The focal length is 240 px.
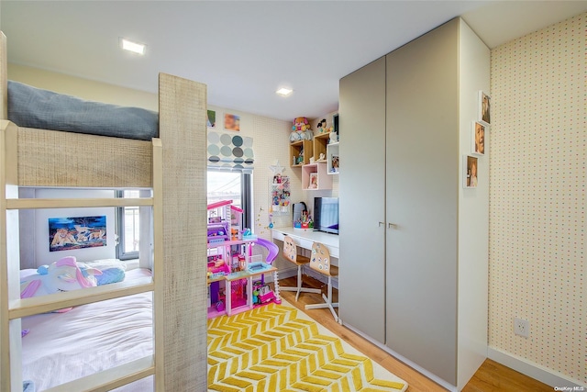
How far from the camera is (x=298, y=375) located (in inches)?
66.7

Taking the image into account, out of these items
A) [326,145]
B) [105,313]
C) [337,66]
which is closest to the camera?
[105,313]

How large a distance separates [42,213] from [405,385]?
133 inches

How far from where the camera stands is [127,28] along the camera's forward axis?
160 centimetres

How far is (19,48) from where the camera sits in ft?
5.94

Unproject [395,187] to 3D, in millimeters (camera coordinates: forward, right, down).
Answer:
(1844, 802, -65)

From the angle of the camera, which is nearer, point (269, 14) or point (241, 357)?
point (269, 14)

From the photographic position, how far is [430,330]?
5.32 feet

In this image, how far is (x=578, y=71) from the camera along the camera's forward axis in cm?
148

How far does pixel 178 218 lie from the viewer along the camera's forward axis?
2.88 ft

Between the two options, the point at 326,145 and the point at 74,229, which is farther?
the point at 326,145

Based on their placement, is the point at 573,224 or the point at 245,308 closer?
the point at 573,224

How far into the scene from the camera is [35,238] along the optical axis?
2.20 m

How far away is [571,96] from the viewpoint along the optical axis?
1508 millimetres

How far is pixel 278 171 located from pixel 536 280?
293 centimetres

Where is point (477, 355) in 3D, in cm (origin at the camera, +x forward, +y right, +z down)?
(172, 135, 117)

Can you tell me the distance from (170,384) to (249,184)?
107 inches

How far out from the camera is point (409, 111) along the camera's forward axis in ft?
5.74

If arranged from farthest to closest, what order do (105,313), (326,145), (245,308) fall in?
1. (326,145)
2. (245,308)
3. (105,313)

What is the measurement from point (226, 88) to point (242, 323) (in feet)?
8.08

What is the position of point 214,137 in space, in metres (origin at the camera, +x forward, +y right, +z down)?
(3.07, -1.04, -0.77)

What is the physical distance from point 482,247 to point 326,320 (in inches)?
61.3

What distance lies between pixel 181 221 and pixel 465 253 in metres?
1.75
